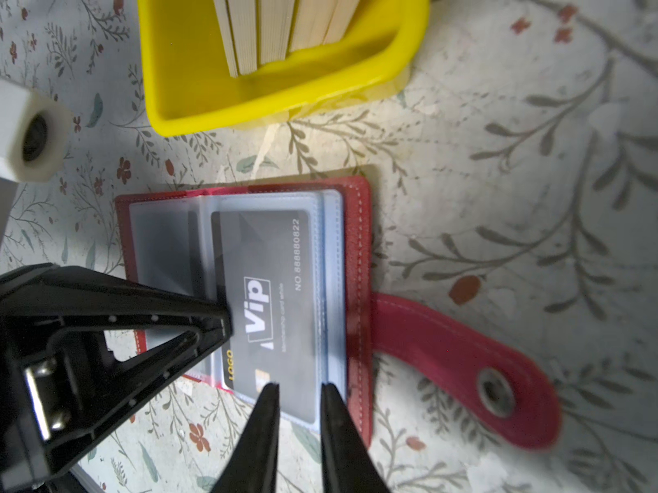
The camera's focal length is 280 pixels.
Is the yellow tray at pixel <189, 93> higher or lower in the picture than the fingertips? higher
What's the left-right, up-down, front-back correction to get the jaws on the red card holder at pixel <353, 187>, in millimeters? 18 right, 59 up and 38 forward
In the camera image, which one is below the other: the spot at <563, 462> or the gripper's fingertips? the spot at <563, 462>
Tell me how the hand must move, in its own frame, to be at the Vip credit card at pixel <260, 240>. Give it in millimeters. 19 left, 36 up and 43 forward
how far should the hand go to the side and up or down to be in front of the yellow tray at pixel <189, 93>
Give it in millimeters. 45 left and 88 up
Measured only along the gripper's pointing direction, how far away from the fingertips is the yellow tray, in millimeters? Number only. 57
